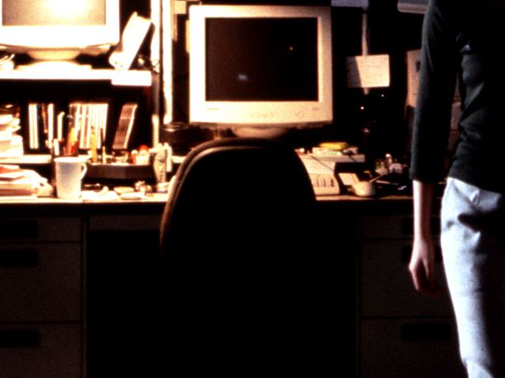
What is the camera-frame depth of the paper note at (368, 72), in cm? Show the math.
Edge pixels: (346, 72), (390, 72)
Actual size across the line of sight ≈ 15.7 cm
Size in the image = 390 - 346 = 44 px
Focal length ≈ 930 px
Distance from the camera = focal length × actual size / size in the image = 930 × 15.7 / 44 = 331.8 cm
